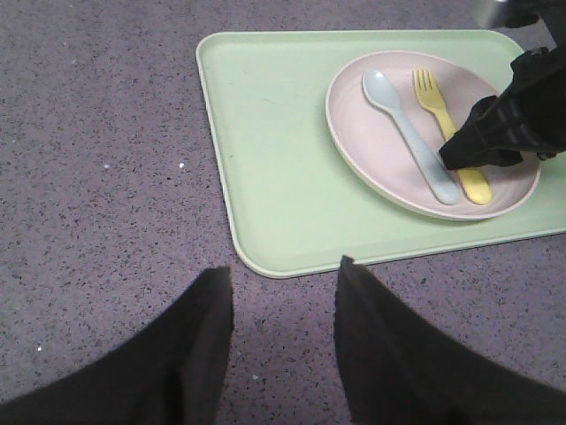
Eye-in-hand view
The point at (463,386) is 23 cm above the table.
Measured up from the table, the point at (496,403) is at 23 cm.
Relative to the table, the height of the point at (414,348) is 22 cm.
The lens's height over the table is 29 cm.
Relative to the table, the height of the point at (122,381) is 22 cm.
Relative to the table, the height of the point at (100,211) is 0 cm.
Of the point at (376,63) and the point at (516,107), the point at (376,63) is lower.
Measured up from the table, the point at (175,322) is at 20 cm.
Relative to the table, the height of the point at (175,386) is 21 cm.
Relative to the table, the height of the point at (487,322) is 0 cm.
